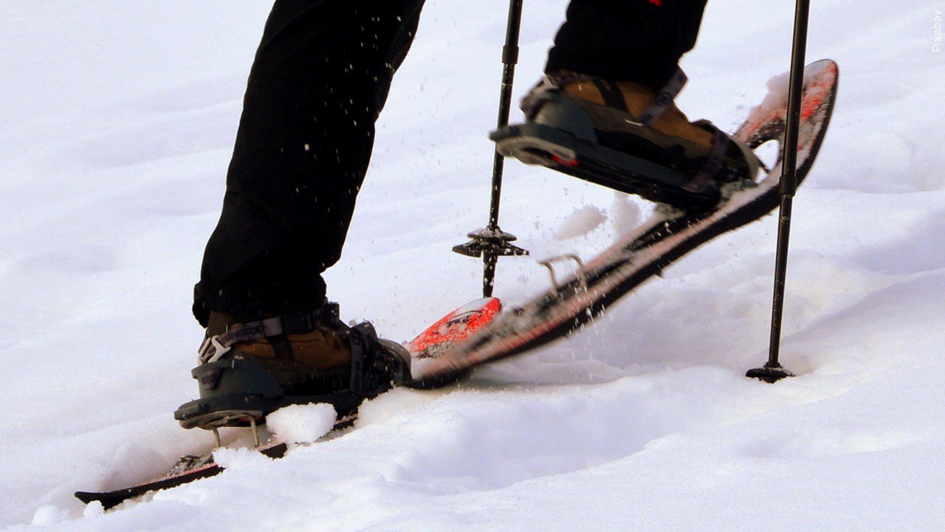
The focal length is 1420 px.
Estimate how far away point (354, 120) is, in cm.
170.2
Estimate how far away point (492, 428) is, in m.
1.522
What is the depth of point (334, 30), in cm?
168.1
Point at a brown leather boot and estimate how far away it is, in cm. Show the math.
Location: (289, 366)
Opposite edges: (195, 377), (407, 351)
Span in pixels = √((407 - 195)² + (377 - 351)²) = 214 px
Actual span ≈ 25.5 cm
Distance from the camera = focal length · actual span / span in pixels = 1420 · 25.5 / 214 = 169.2 cm
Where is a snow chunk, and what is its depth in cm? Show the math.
Location: (301, 423)
Opposite edges: (267, 426), (336, 417)
Span in pixels = √((336 - 267)² + (426 - 417)²) = 70 px
Actual span ≈ 8.1 cm
Distance from the camera = focal length · actual span / span in pixels = 1420 · 8.1 / 70 = 164.3 cm
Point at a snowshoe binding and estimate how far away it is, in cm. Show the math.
Location: (627, 141)
Opposite edges: (502, 128), (755, 174)
Span in pixels = √((755 - 502)² + (174 - 128)²) = 257 px
Actual span ≈ 31.5 cm
Distance from the camera = focal length · actual span / span in pixels = 1420 · 31.5 / 257 = 174.0 cm
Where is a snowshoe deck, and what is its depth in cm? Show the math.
Location: (645, 241)
Opposite edges: (411, 386), (834, 94)
Span in pixels = √((834 - 411)² + (386 - 94)²) = 514 px
Actual span ≈ 63.4 cm
Distance from the camera = focal length · actual span / span in pixels = 1420 · 63.4 / 514 = 175.2 cm
